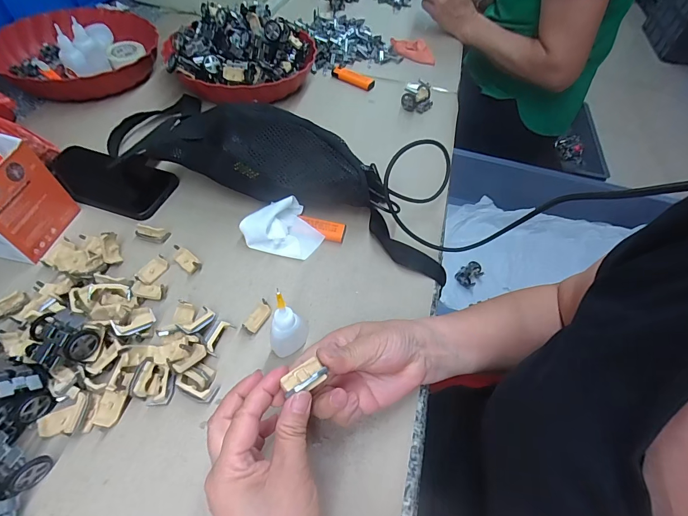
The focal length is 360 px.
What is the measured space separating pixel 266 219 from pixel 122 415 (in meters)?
0.231

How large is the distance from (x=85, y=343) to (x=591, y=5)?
0.865m

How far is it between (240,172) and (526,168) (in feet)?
2.069

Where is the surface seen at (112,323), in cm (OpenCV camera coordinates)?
(-21.1, 6.0, 32.6)

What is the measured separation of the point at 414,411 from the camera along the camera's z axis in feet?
1.051

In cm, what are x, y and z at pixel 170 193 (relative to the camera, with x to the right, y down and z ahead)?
(-22.4, -8.3, 46.6)

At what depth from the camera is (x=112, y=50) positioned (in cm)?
65.7

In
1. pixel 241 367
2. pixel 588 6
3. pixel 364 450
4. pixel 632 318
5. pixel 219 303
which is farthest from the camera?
pixel 588 6

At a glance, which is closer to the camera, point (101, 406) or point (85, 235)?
point (101, 406)

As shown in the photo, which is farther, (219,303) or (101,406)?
(219,303)

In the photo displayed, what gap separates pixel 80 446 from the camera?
29.0 centimetres

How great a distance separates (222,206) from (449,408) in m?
0.360

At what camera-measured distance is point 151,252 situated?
1.330ft

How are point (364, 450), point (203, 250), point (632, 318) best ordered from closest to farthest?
point (632, 318) → point (364, 450) → point (203, 250)

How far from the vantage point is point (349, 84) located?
65.0 centimetres

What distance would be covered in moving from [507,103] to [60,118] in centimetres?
84.8

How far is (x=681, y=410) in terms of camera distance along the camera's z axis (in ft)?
0.517

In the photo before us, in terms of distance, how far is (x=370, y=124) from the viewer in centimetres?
63.5

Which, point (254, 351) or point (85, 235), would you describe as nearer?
point (254, 351)

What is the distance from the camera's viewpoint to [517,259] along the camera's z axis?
76.8 cm

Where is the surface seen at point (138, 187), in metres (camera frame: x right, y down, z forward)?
(-0.278, -0.096, 0.489)

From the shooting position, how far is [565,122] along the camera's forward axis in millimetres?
824

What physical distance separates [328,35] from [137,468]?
76.7 cm
